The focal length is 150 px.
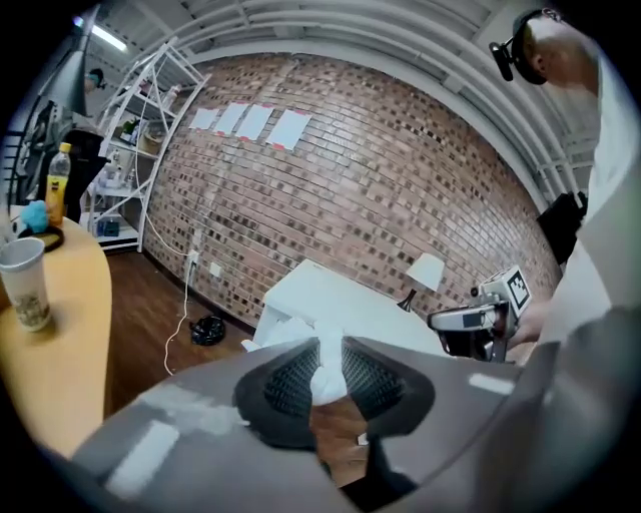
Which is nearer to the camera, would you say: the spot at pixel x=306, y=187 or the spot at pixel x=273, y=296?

The spot at pixel x=273, y=296 is closer.

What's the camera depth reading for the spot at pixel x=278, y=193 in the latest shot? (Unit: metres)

Looks like 0.896 m.

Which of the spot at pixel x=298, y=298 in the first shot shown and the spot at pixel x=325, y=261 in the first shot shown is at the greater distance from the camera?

The spot at pixel x=325, y=261 in the first shot shown is deeper.

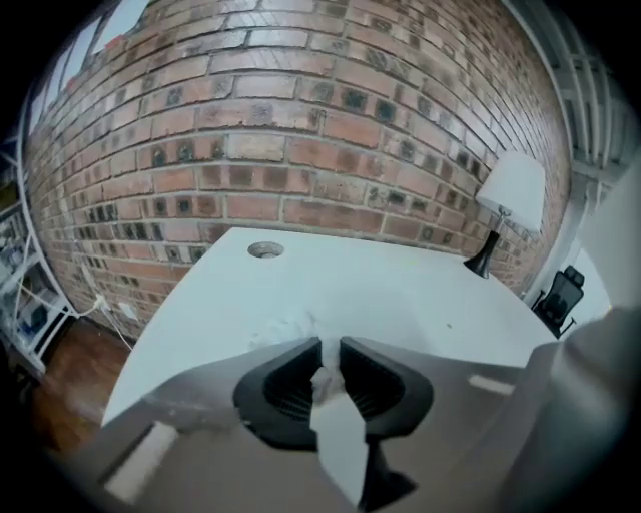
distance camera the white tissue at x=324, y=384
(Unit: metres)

The camera is 0.098 m from the white tissue at x=324, y=384.

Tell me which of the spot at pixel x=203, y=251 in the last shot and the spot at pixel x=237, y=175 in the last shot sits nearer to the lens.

The spot at pixel x=237, y=175 in the last shot.

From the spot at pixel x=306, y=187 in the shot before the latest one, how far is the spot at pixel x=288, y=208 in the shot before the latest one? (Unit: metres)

Just about 0.174 m.

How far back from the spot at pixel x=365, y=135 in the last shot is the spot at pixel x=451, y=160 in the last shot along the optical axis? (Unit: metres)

Around 0.040 m, I think.

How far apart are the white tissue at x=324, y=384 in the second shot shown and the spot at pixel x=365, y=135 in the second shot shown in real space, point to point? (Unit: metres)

About 0.383 m, straight-line.

